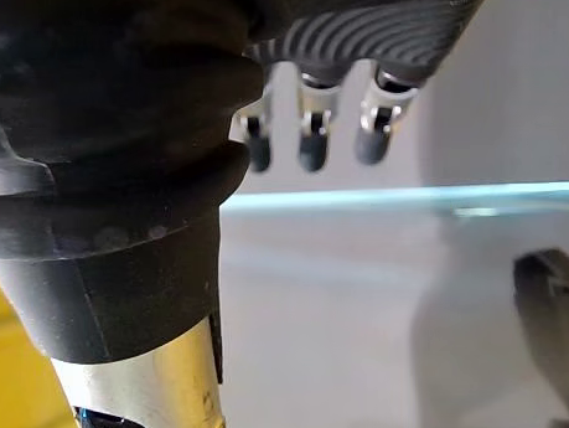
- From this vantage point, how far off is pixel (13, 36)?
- It's 1.7 inches away.
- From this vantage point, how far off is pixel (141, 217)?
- It's 2.5 inches away.
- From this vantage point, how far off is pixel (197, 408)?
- It's 3.8 inches away.
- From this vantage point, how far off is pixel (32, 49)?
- It's 1.8 inches away.
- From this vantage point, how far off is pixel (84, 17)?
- It's 1.8 inches away.
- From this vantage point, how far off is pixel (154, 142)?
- It's 2.3 inches away.
